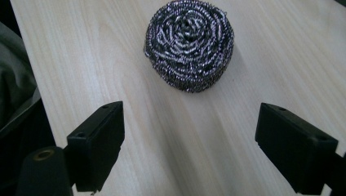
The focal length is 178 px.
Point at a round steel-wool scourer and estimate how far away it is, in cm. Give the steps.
Pixel: (189, 42)
Edge pixels: (147, 30), (230, 58)
Span in the image = √((230 - 147)² + (58 - 30)²) = 88 px
Actual span ≈ 5.4 cm
Distance from the camera = focal length × actual span / span in the image = 178 × 5.4 / 88 = 10.9 cm
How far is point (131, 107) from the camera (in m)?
0.141
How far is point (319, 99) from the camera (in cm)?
13.5
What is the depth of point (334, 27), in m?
0.142
